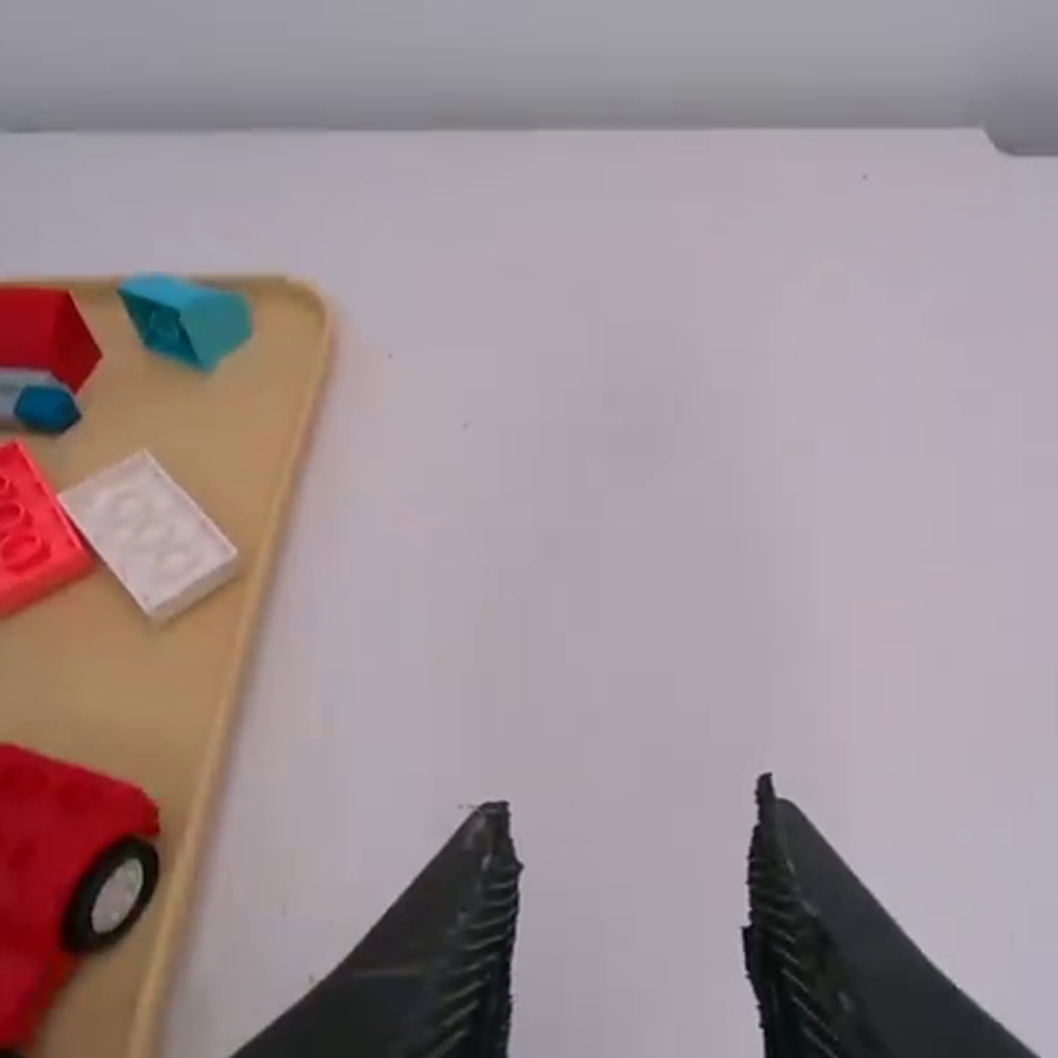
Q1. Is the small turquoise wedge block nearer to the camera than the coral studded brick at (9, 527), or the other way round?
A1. The coral studded brick.

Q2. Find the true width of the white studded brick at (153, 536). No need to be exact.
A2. 0.03 m.

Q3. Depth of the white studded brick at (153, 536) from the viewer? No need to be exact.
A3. 0.28 m.

